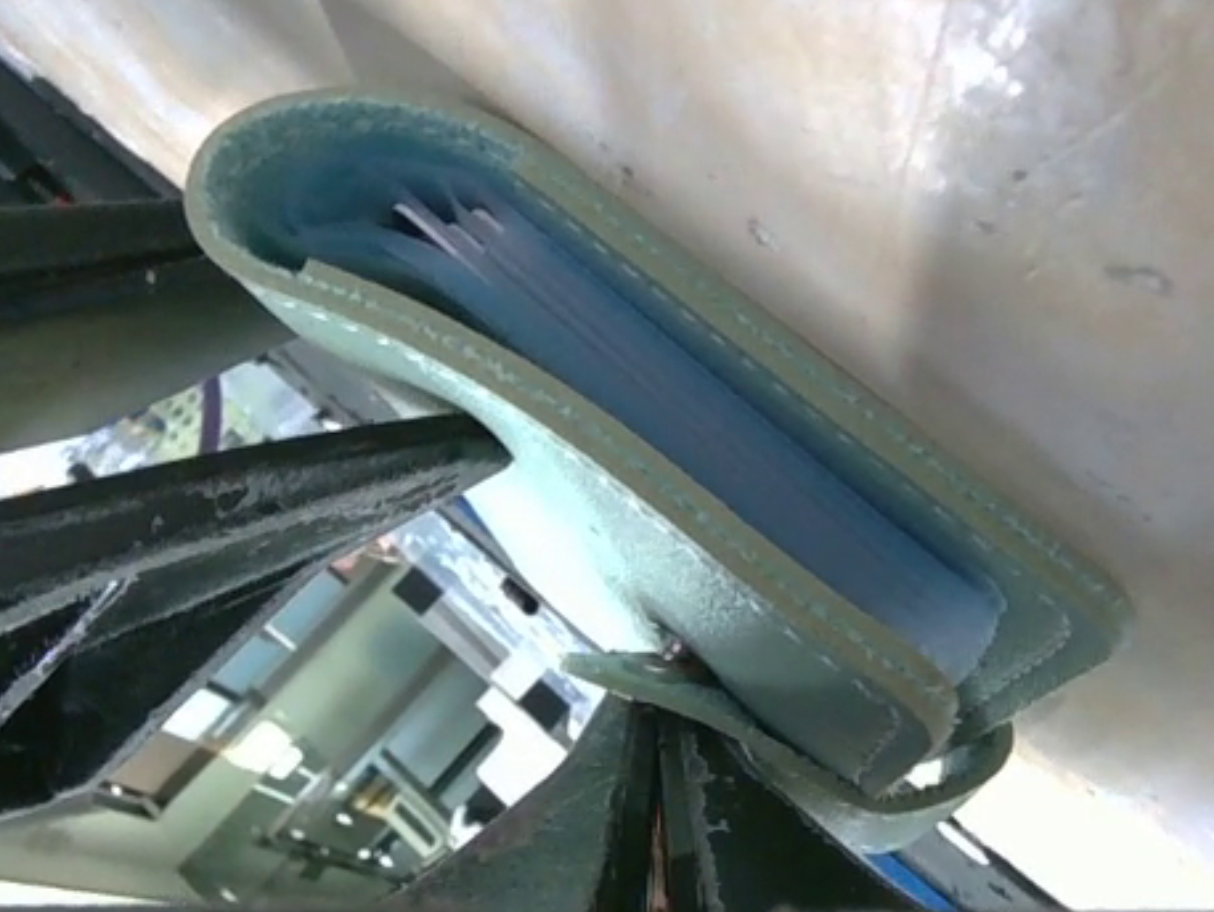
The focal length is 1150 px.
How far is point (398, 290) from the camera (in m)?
0.098
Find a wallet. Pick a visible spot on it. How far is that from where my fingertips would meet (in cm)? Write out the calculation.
Where the fingertips would meet: pixel (662, 694), depth ≈ 14.9 cm
Wallet: pixel (812, 592), depth ≈ 8.9 cm
Ahead = object depth - fingertip depth = 8.9 - 14.9 = -6.0 cm
Right of the fingertips ≈ 1.3 cm
Down from the fingertips ≈ -1.6 cm
Total distance = √(ahead² + right² + down²) = √((-6.0)² + 1.3² + (-1.6)²) = 6.3 cm
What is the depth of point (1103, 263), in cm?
4.8
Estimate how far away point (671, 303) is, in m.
0.084
